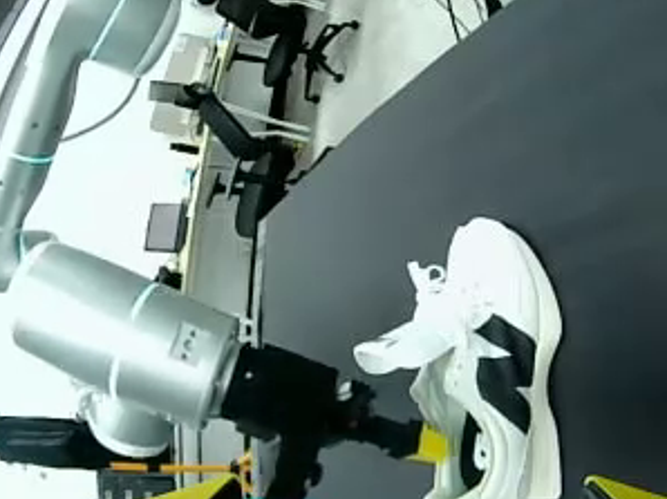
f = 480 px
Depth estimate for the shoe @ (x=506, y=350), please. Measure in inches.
14.9 inches, roughly.

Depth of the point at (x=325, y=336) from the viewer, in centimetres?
Maybe 82.4 centimetres.

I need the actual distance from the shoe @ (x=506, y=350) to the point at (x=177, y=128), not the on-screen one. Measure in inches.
That's roughly 139.3 inches.

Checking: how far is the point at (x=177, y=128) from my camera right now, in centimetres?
Its depth is about 347.1 centimetres.

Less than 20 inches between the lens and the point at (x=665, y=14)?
yes

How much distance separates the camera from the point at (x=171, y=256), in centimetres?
It's roughly 325.6 centimetres from the lens.

